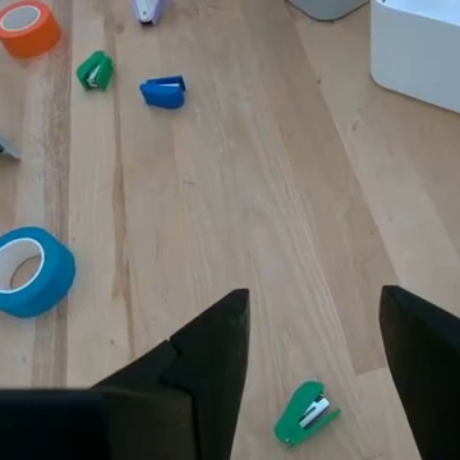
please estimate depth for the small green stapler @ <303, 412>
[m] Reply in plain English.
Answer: In camera coordinates, the small green stapler @ <303, 412> has a depth of 0.240 metres.
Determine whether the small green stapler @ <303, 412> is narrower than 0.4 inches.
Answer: No
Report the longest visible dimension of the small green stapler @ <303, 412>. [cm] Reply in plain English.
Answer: The real-world length of the small green stapler @ <303, 412> comes to approximately 3.6 centimetres.
